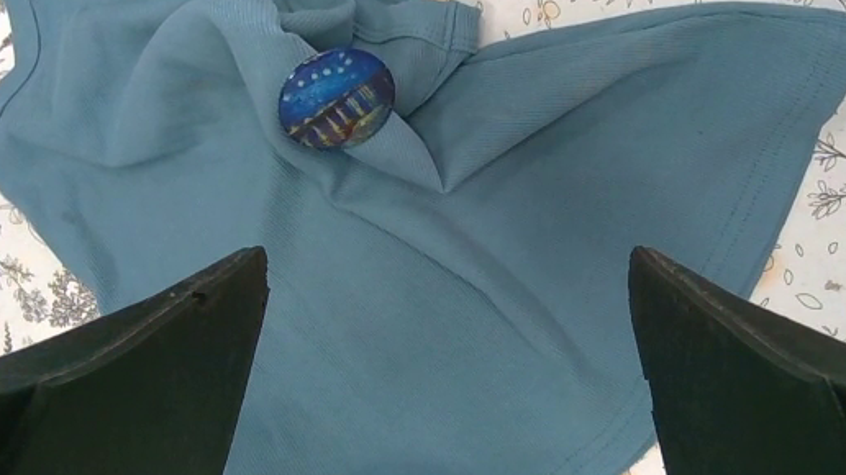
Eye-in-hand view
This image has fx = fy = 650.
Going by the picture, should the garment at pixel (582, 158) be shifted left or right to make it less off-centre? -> left
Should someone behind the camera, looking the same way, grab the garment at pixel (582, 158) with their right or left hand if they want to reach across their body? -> left
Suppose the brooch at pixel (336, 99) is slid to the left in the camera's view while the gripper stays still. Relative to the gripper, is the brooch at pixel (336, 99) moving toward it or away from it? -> away from it
